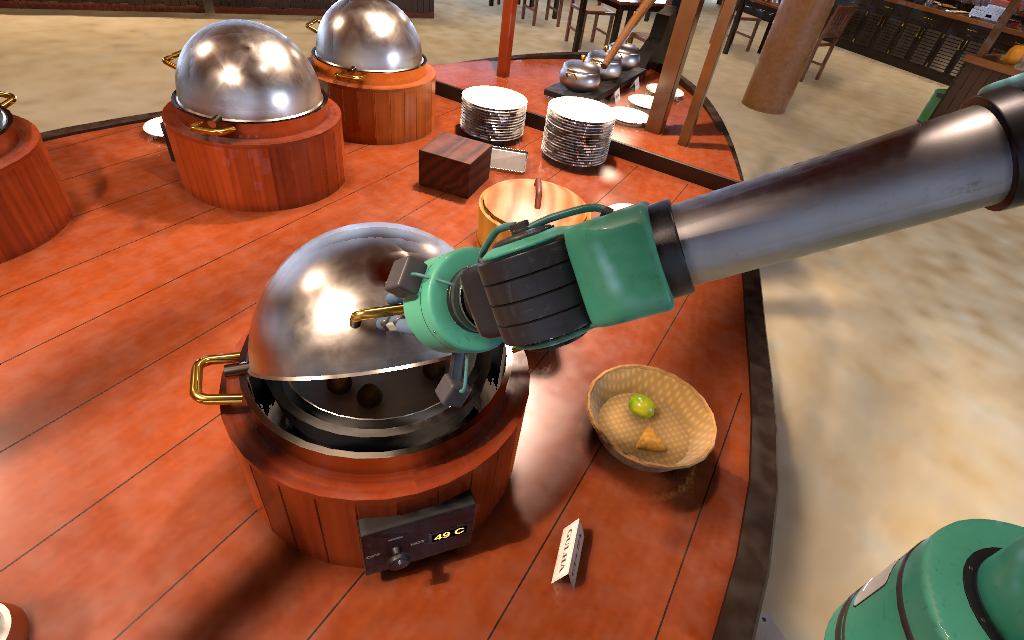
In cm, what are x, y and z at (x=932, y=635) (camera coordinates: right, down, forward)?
(50.7, 38.1, 63.7)

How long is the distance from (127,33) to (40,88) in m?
1.634

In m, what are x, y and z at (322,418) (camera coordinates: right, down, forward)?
(-0.285, 0.148, 0.795)

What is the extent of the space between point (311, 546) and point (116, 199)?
132.6 centimetres

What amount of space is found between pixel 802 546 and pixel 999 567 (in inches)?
57.07

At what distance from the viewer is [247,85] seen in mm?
1432

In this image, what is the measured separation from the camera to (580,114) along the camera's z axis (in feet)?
6.719

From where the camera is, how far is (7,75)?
4.185 meters

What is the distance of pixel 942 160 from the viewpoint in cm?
29.5

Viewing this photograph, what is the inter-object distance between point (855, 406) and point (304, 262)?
2.661 meters

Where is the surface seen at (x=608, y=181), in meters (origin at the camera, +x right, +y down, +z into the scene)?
(0.375, -0.538, 2.051)

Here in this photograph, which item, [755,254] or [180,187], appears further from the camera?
[180,187]

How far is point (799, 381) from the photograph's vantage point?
2595mm

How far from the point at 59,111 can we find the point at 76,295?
12.218 ft

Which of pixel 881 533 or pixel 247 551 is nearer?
pixel 247 551

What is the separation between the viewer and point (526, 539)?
3.029 ft

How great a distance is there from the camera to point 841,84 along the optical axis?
7243 millimetres

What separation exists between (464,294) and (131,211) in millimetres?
1525

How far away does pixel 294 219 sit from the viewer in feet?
5.217

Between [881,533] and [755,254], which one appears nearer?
[755,254]

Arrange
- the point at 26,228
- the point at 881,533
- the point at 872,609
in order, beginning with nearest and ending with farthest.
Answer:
the point at 872,609 → the point at 26,228 → the point at 881,533

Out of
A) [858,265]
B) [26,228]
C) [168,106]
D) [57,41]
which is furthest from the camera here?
[57,41]

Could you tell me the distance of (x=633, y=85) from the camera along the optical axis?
2.833 metres
